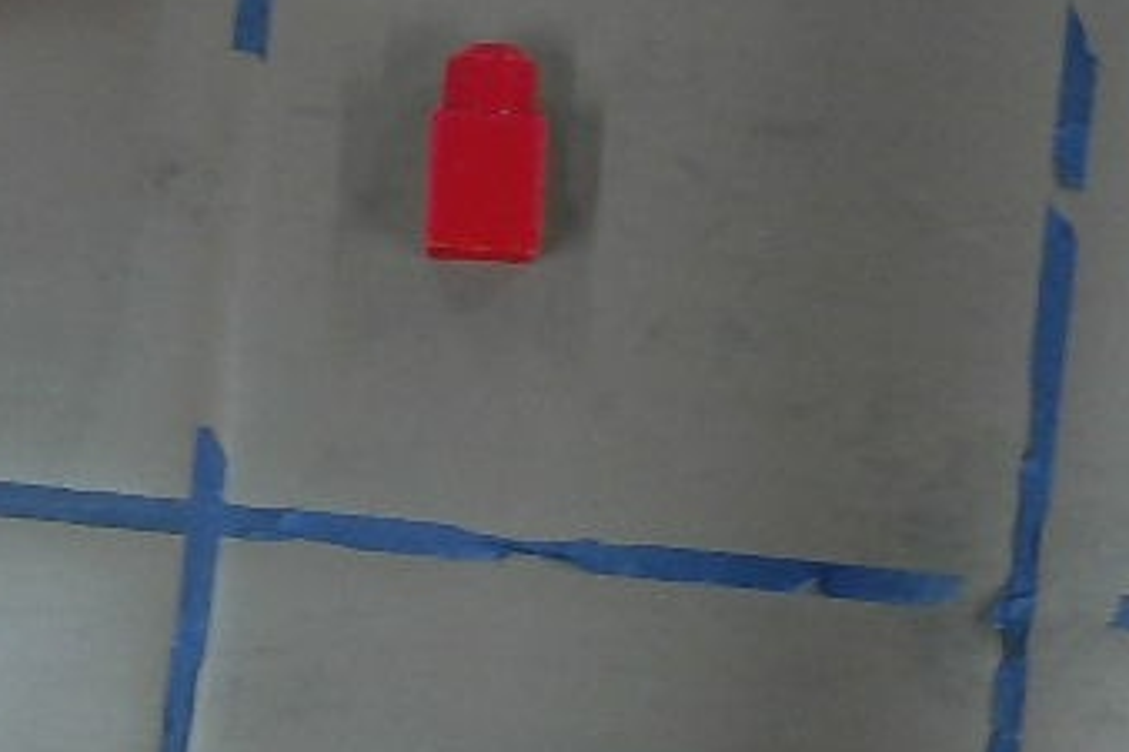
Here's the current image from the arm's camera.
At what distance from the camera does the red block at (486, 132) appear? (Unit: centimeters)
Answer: 41.6
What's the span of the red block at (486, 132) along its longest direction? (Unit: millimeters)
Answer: 59
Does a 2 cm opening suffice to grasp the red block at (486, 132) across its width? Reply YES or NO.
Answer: NO
